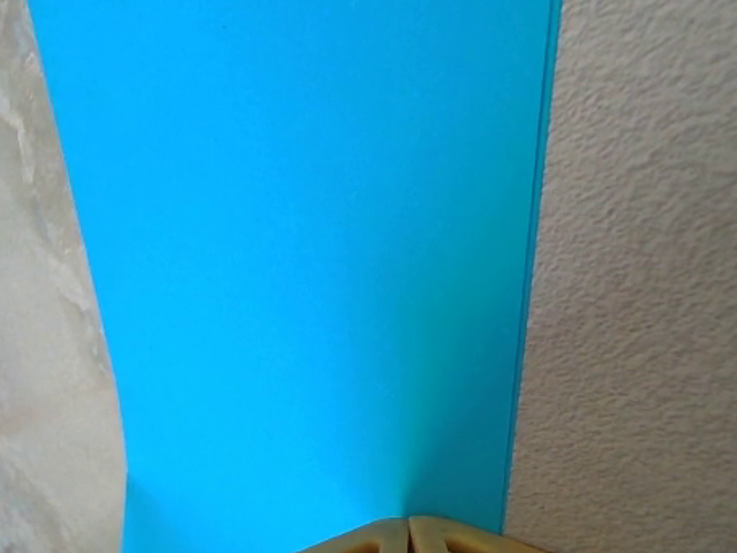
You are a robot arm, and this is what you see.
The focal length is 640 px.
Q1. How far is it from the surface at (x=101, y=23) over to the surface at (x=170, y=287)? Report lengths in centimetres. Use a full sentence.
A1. The 3D distance between the surface at (x=101, y=23) and the surface at (x=170, y=287) comes to 4.3 centimetres.

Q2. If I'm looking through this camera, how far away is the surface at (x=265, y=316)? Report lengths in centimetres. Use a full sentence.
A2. The range from the camera to the surface at (x=265, y=316) is 9.8 centimetres.

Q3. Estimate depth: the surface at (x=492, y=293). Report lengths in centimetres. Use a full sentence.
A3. The distance between the lens and the surface at (x=492, y=293) is 6.7 centimetres.

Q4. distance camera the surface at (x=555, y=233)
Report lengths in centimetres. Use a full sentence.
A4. The distance from the camera to the surface at (x=555, y=233) is 6.0 centimetres.

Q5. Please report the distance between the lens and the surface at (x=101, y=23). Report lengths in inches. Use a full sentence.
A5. The range from the camera to the surface at (x=101, y=23) is 4.1 inches.

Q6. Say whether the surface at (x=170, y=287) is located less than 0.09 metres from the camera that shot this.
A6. No

